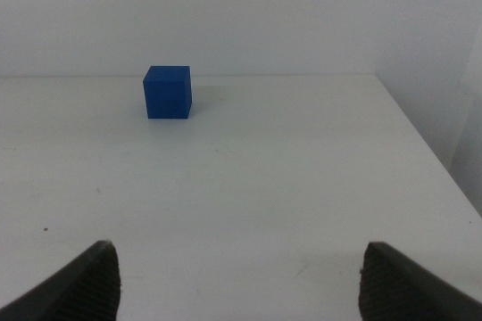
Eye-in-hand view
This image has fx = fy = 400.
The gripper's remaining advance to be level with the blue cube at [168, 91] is 39.3cm.
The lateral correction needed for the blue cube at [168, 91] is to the left.
